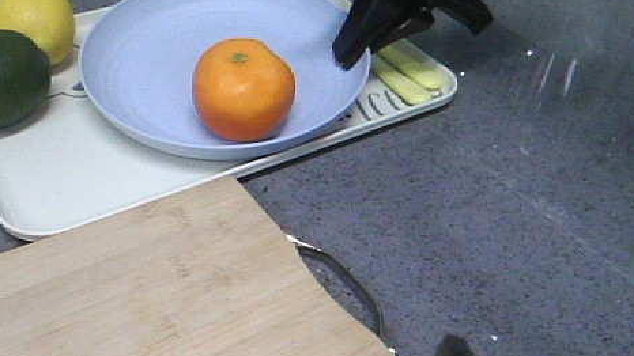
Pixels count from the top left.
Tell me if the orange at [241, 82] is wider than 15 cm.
no
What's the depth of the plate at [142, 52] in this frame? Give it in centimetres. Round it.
59 cm
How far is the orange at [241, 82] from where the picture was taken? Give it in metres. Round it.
0.46 m
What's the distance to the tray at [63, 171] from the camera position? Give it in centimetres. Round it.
48 cm
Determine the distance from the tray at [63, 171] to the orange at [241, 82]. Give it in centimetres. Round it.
14 cm
